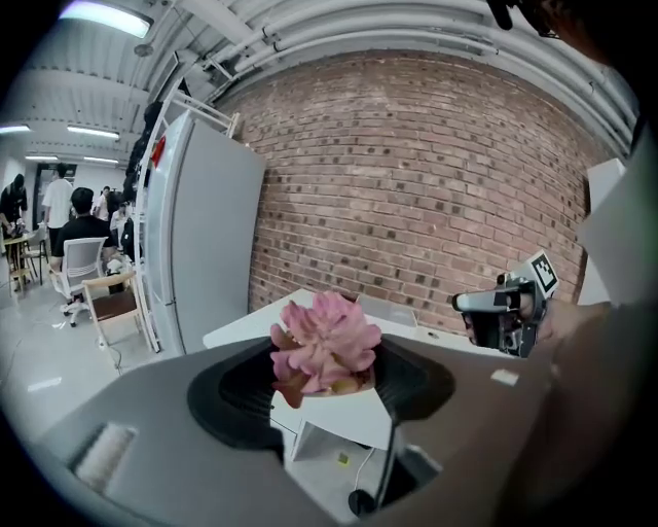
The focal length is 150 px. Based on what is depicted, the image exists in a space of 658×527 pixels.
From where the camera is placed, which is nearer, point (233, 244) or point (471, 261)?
point (471, 261)

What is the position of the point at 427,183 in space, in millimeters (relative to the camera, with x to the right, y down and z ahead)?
(477, -371, 618)

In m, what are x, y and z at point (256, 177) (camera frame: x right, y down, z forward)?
(-0.427, -0.511, 0.829)

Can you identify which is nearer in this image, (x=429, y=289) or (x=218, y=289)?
(x=429, y=289)

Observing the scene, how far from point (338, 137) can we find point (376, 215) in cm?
51.4

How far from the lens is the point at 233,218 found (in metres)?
0.775

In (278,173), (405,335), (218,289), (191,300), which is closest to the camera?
(405,335)

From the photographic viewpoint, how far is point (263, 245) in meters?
1.010

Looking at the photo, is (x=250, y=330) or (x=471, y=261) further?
(x=471, y=261)

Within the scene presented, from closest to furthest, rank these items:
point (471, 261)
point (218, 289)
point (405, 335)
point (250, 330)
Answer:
1. point (250, 330)
2. point (405, 335)
3. point (471, 261)
4. point (218, 289)

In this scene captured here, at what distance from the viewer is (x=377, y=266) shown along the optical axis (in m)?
0.750

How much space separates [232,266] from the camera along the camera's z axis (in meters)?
0.850

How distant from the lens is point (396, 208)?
2.257 feet

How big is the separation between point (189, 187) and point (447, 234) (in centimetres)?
117.4

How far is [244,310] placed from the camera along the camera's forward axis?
102.4cm

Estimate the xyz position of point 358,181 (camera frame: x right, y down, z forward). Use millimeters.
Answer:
(162, -412, 739)

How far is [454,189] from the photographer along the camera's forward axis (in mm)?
571

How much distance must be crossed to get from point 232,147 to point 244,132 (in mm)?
707

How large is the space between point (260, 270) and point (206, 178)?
0.664 metres

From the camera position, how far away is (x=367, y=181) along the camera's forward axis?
0.723m

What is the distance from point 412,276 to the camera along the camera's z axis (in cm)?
69.2

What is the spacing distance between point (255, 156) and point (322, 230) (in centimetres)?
60.0

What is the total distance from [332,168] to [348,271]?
0.573m
